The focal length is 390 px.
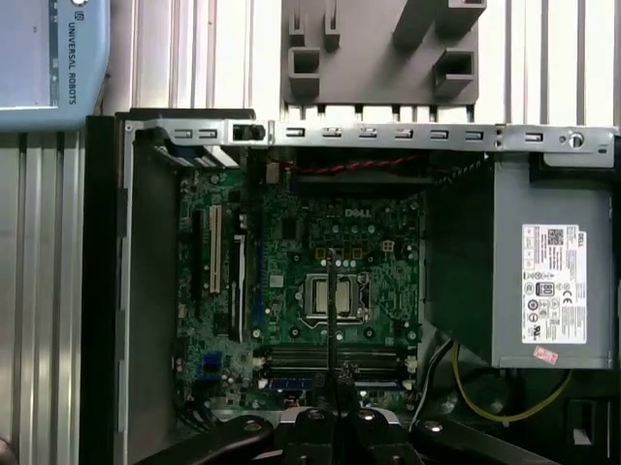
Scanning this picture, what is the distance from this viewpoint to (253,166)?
0.34 metres

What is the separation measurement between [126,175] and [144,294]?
4.60 inches

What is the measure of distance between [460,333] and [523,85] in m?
0.28

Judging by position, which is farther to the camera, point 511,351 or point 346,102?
point 346,102

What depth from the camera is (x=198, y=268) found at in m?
0.39

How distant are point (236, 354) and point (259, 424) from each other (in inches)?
11.73

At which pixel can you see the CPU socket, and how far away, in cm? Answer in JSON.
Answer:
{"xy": [345, 296], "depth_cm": 38.6}

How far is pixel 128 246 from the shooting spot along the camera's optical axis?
23.9 centimetres

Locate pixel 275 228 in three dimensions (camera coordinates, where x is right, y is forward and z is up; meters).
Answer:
(-0.035, 0.392, 0.010)

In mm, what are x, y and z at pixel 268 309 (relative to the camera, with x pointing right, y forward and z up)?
(-41, 387, -72)

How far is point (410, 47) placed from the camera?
0.40m

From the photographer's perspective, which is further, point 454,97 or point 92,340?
point 454,97

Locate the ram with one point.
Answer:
(332,319)

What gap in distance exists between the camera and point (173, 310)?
0.38m

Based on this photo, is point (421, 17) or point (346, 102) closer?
point (421, 17)

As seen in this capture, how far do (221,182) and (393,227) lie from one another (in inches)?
7.11

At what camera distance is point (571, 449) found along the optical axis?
0.832ft

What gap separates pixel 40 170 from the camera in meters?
0.40

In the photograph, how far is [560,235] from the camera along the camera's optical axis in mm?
250
